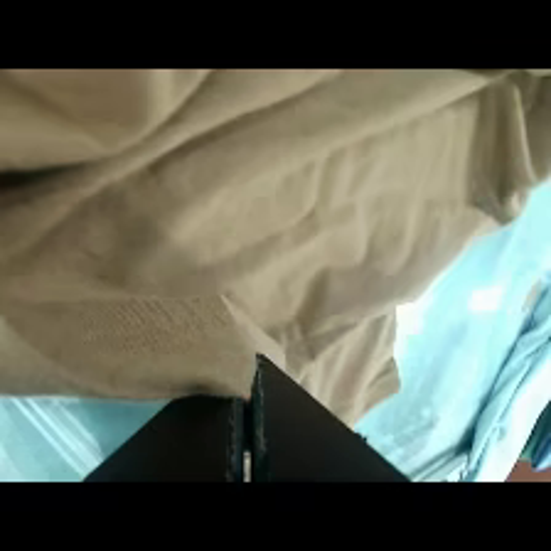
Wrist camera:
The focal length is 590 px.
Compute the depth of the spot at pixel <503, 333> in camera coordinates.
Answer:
About 55.7 centimetres from the camera.
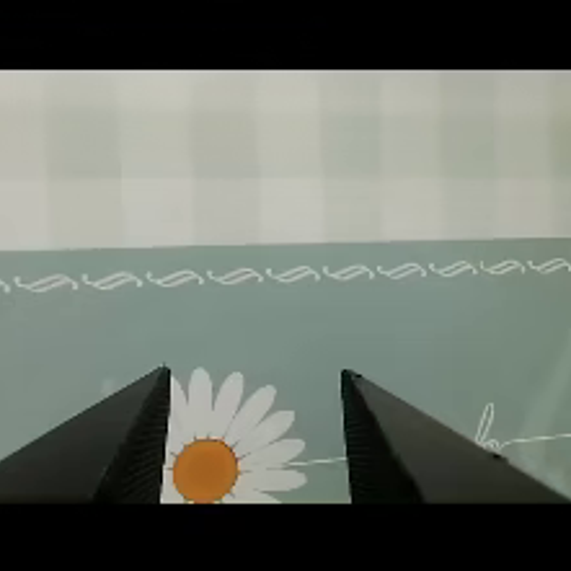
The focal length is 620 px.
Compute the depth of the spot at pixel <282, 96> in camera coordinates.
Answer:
About 36.8 centimetres from the camera.
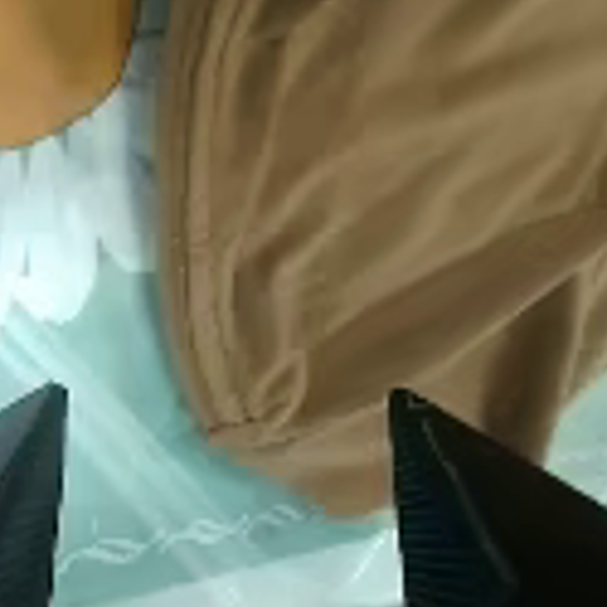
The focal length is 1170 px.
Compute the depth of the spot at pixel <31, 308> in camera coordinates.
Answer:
About 20.3 centimetres from the camera.
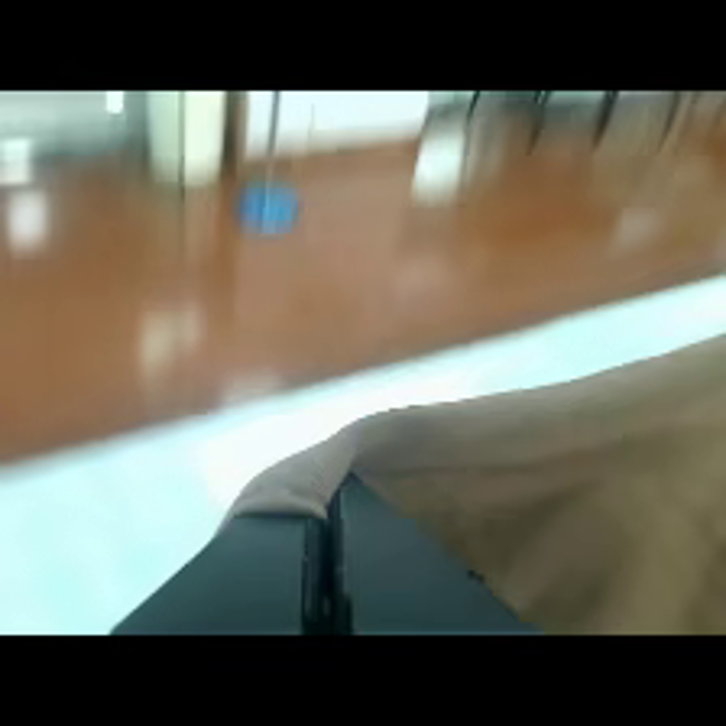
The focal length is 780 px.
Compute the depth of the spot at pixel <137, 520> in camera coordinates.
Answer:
About 82.2 centimetres from the camera.
